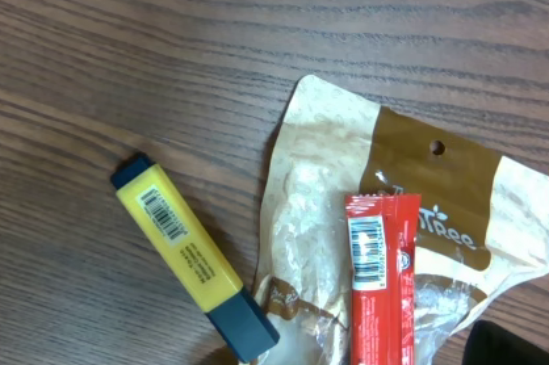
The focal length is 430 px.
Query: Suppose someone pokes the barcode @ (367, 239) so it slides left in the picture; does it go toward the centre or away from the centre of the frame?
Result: toward the centre
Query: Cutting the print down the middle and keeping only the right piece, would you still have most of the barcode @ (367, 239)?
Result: yes
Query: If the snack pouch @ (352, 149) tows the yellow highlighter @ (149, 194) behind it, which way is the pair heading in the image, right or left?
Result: right
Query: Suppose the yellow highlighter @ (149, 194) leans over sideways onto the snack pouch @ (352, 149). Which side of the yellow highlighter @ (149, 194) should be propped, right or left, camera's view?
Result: right
